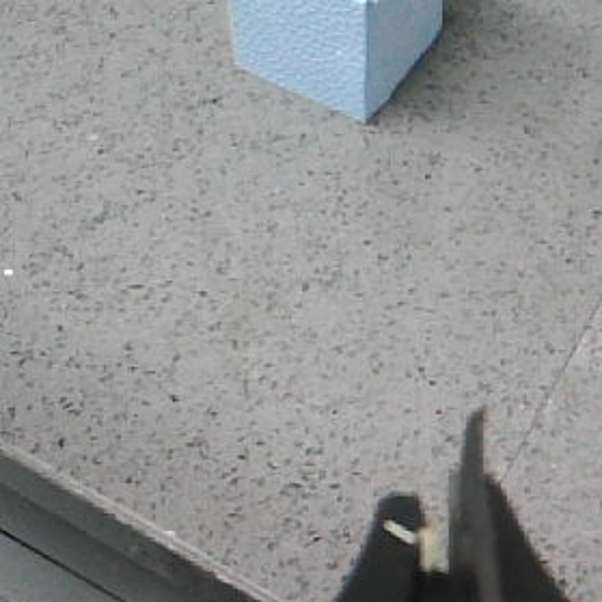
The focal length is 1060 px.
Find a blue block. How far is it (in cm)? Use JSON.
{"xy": [333, 46], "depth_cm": 37.9}
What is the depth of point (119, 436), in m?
0.325
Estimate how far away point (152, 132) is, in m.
0.395
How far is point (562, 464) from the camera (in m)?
0.327
